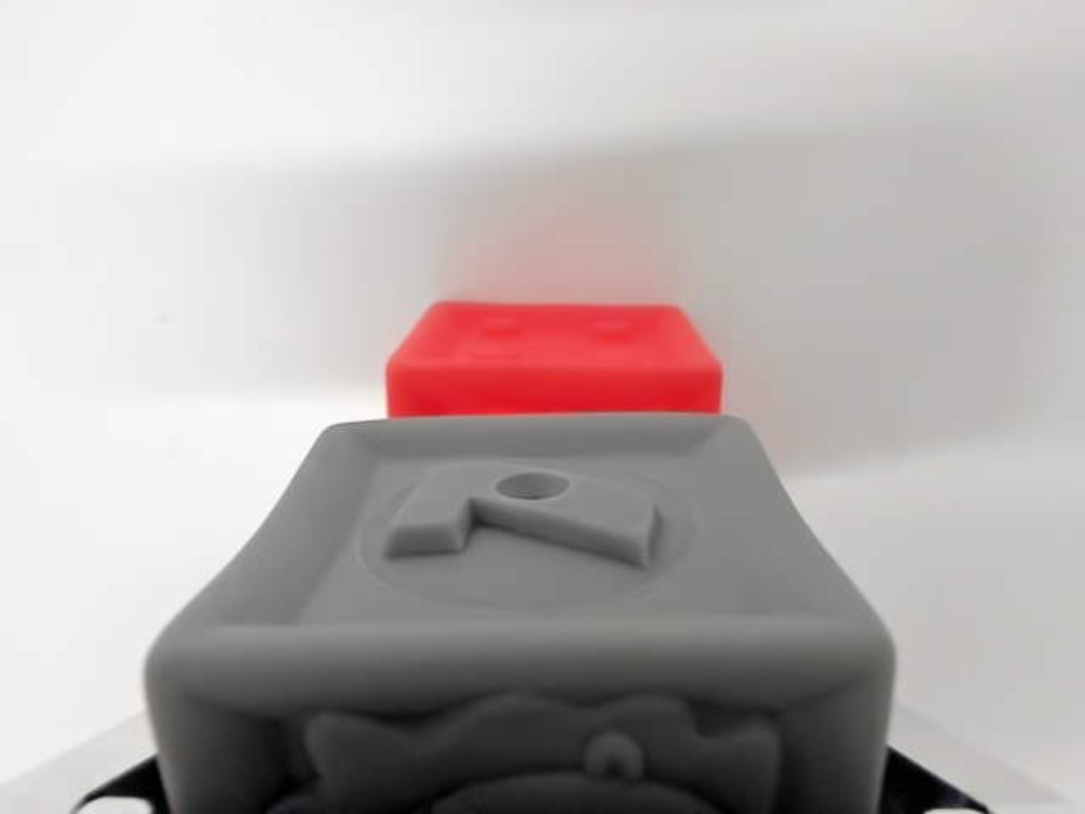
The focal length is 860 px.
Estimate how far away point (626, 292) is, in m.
0.183
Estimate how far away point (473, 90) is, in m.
0.172
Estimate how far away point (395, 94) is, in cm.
17.2
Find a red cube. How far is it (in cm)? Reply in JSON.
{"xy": [472, 356], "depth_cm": 14.2}
